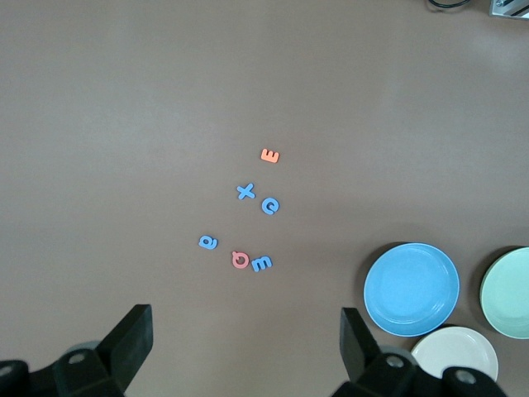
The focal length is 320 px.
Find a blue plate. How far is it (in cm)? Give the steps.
Position in the image: (412, 283)
Edge pixels: (364, 289), (459, 289)
Apparent size = 459 − 364 = 95 px
True size ≈ 19.2 cm
Depth = focal length × true size ÷ apparent size = 320 × 19.2 ÷ 95 = 64.7 cm
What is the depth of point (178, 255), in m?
0.643
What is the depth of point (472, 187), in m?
0.650
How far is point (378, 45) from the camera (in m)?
0.612
